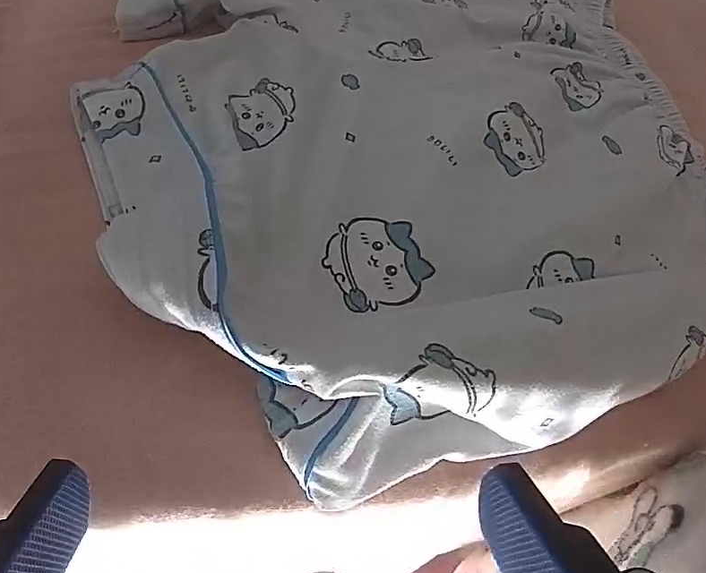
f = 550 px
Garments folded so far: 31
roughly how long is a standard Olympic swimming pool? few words 50 metres
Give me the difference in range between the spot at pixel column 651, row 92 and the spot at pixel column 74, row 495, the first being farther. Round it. approximately 19 centimeters
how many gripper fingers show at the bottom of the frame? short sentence Two gripper fingers are visible.
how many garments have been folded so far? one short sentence 31 garments have been folded so far.
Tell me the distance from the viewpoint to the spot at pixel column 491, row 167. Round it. approximately 23 centimeters
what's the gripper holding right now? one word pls Nothing
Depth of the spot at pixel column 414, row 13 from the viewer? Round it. approximately 29 centimeters
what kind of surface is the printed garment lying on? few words A pinkish-brown fabric surface
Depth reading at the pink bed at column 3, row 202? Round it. approximately 19 centimeters
